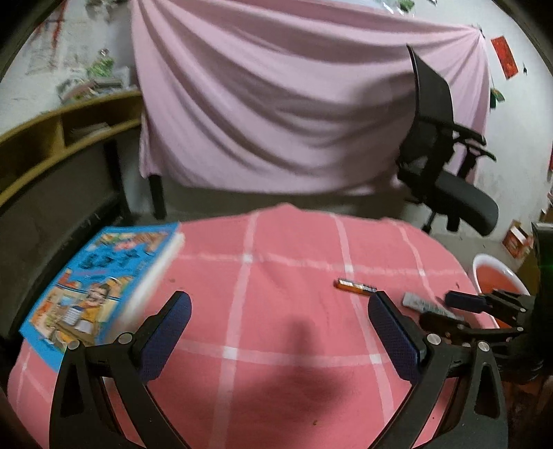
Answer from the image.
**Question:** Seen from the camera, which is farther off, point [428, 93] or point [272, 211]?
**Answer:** Point [428, 93] is further.

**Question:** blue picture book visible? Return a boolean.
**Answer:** True

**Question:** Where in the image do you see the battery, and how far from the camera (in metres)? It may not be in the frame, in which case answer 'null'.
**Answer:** [356, 286], 0.18 meters

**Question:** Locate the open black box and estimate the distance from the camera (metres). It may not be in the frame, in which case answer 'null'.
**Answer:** null

